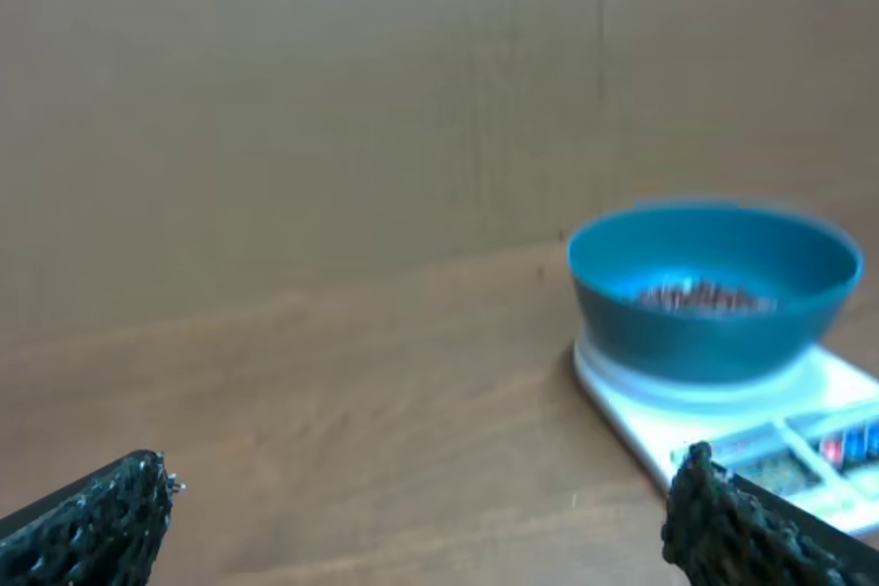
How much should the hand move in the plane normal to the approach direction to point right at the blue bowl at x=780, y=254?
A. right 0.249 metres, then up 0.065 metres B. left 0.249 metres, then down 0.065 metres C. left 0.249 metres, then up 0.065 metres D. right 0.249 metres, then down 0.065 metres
D
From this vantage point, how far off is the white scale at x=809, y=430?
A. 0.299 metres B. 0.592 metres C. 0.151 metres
A
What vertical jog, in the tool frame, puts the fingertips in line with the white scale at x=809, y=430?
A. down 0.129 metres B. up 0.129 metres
A
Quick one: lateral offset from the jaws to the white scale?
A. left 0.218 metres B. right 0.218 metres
B
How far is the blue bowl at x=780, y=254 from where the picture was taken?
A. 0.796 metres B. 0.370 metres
B
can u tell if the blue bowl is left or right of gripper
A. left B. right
B
